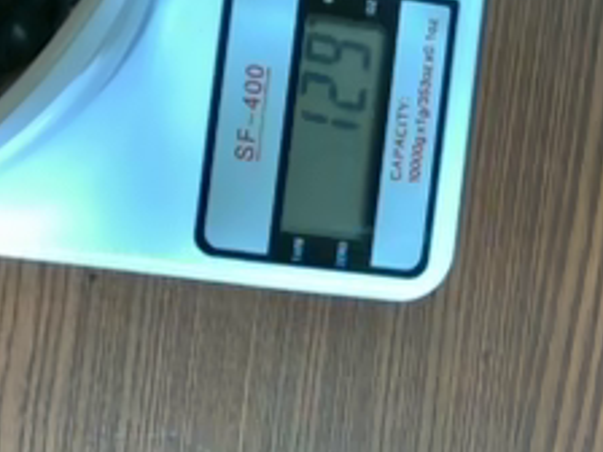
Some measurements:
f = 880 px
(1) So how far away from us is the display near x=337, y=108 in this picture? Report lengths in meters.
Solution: Around 0.204 meters
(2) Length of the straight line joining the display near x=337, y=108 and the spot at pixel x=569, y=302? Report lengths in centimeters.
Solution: Around 7.8 centimeters
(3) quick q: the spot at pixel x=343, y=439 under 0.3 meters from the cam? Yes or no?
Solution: Yes
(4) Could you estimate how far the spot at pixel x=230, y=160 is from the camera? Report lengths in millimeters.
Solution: Around 201 millimeters
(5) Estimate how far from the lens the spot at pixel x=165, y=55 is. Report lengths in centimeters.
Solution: Around 19.9 centimeters
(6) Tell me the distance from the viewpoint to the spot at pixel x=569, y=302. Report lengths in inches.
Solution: Around 8.7 inches
